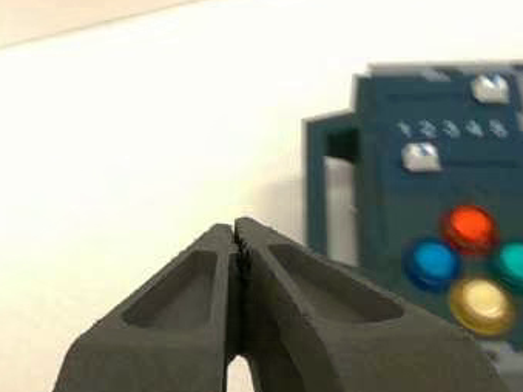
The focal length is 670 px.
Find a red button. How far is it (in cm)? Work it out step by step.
Position in the image: (466, 224)
Endpoints: (443, 229), (494, 229)
Apparent size = 494 - 443 = 51 px
Real size ≈ 2.9 cm
Distance from the camera = focal length · real size / apparent size = 670 · 2.9 / 51 = 38.1 cm
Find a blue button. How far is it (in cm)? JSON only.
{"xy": [429, 258], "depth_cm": 38.1}
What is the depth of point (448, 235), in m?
0.39
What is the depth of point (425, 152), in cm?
42.0
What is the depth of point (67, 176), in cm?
56.1
